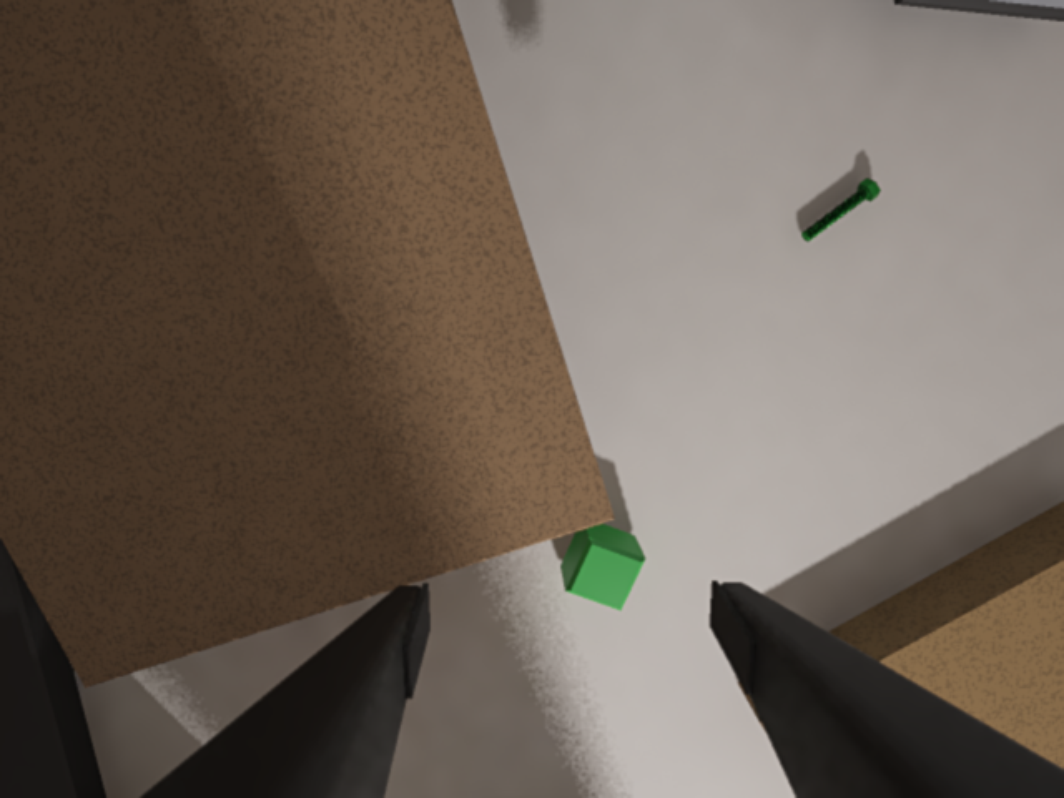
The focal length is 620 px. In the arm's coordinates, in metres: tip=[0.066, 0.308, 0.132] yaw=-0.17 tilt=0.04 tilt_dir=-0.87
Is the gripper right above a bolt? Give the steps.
Bolt: at (843, 208)
Where the gripper would land: (545, 478)
Offset right in the picture ≈ 0.094 m
Offset up in the picture ≈ 0.090 m
Picture right, in the arm's axes = (cos(yaw), sin(yaw)) = (cos(-0.17), sin(-0.17)) = (0.986, -0.169)
Picture up, in the arm's axes = (-sin(yaw), cos(yaw)) = (0.169, 0.986)
Move = offset right × picture right + offset up × picture up = 0.094 × (0.986, -0.169) + 0.090 × (0.169, 0.986) = (0.108, 0.073) m
New position = tip + move = (0.066, 0.308) + (0.108, 0.073) = (0.174, 0.381) m
Distance to move = √(0.108² + 0.073²) = 0.130 m
Lined up (within 0.02 m)? 0.130 ≥ 0.02, so no
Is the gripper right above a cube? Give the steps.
Cube: at (602, 564)
Where the gripper would land: (545, 478)
Offset right in the picture ≈ 0.017 m
Offset up in the picture ≈ -0.022 m
Picture right, in the arm's axes = (cos(yaw), sin(yaw)) = (cos(-0.17), sin(-0.17)) = (0.986, -0.169)
Picture up, in the arm's axes = (-sin(yaw), cos(yaw)) = (0.169, 0.986)
Move = offset right × picture right + offset up × picture up = 0.017 × (0.986, -0.169) + (-0.022) × (0.169, 0.986) = (0.013, -0.025) m
New position = tip + move = (0.066, 0.308) + (0.013, -0.025) = (0.079, 0.283) m
Distance to move = √(0.013² + (-0.025)²) = 0.028 m
Lined up (within 0.02 m)? 0.028 ≥ 0.02, so no
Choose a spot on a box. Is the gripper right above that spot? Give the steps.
Box: at (263, 321)
Where the gripper would land: (545, 478)
Offset right in the picture ≈ -0.071 m
Offset up in the picture ≈ 0.061 m
Picture right, in the arm's axes = (cos(yaw), sin(yaw)) = (cos(-0.17), sin(-0.17)) = (0.986, -0.169)
Picture up, in the arm's axes = (-sin(yaw), cos(yaw)) = (0.169, 0.986)
Move = offset right × picture right + offset up × picture up = -0.071 × (0.986, -0.169) + 0.061 × (0.169, 0.986) = (-0.060, 0.072) m
New position = tip + move = (0.066, 0.308) + (-0.060, 0.072) = (0.006, 0.380) m
Distance to move = √((-0.060)² + 0.072²) = 0.094 m
Lined up (within 0.02 m)? 0.094 ≥ 0.02, so no
